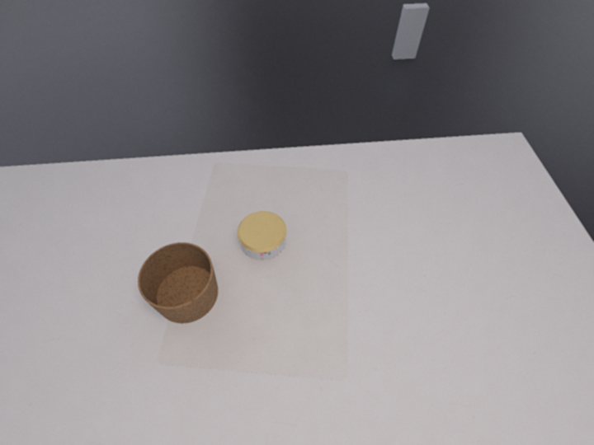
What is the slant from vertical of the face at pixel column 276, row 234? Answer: ~90°
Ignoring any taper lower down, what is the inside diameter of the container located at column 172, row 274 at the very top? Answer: ~10 cm
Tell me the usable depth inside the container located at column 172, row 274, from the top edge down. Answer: ~7 cm
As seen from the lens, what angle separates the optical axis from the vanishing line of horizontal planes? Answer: ~55°
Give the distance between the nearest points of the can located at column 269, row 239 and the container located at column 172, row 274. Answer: ~6 cm
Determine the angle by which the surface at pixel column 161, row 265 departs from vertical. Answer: ~4°
